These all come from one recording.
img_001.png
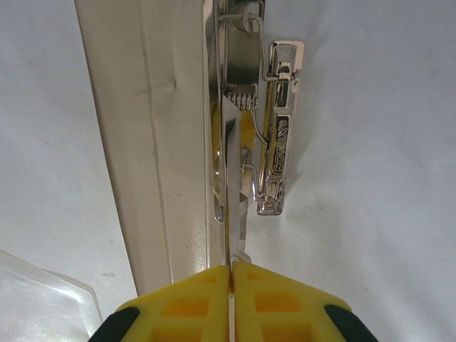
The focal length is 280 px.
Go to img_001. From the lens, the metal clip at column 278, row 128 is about 9.8 centimeters away.
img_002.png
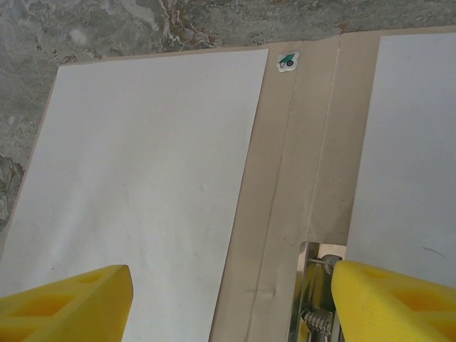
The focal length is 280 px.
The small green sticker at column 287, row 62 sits 15.7 centimeters from the camera.
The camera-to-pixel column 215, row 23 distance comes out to 18.9 centimeters.
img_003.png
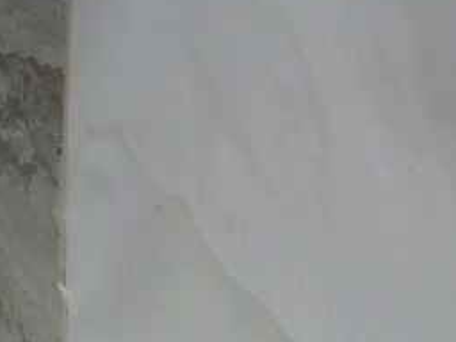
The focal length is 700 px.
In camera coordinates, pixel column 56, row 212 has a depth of 34.3 centimeters.
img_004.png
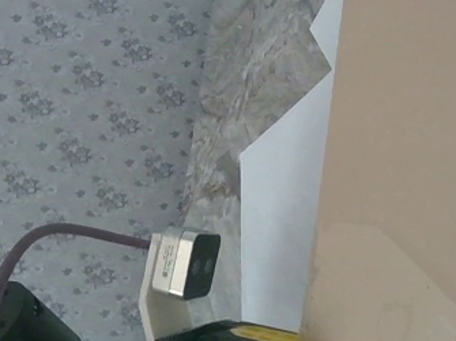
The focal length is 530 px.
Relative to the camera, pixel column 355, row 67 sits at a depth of 29.9 centimeters.
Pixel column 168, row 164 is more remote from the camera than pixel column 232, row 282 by 25.3 centimeters.
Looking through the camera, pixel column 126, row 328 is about 81.0 centimeters away.
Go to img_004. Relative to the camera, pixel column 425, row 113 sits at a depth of 26.7 centimeters.
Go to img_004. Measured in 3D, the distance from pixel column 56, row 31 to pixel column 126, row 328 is 45.6 centimeters.
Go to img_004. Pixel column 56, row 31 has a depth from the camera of 78.2 centimeters.
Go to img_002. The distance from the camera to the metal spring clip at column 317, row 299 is 12.3 centimeters.
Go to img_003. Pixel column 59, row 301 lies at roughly 33.9 centimeters from the camera.
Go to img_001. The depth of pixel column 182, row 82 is 9.5 centimeters.
